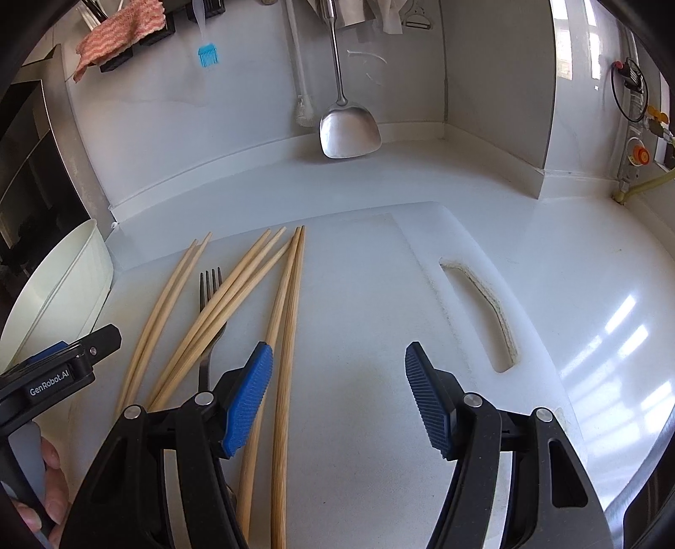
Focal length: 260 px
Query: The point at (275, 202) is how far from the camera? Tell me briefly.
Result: Estimated at 12.0 in.
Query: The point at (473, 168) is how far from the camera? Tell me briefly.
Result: Estimated at 13.0 in.
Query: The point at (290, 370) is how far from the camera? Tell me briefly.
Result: Estimated at 5.4 in.
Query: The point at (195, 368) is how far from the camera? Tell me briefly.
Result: Estimated at 5.6 in.
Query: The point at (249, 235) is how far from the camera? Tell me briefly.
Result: Estimated at 9.6 in.
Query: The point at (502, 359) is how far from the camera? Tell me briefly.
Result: Estimated at 5.1 in.
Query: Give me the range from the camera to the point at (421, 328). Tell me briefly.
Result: 5.9 in from the camera.
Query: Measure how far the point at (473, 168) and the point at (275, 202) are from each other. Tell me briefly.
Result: Around 11.7 in.
